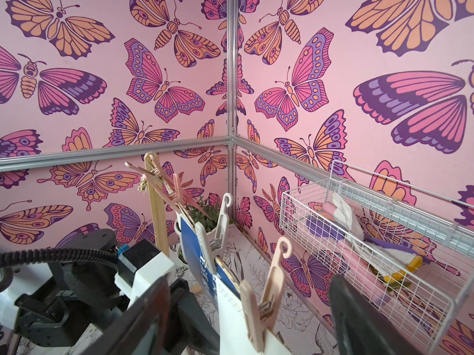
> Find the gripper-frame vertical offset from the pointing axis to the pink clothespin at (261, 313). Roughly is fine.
Move 2 in down.
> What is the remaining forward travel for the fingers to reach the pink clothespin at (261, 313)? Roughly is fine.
Around 1 in forward.
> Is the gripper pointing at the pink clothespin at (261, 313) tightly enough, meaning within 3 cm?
no
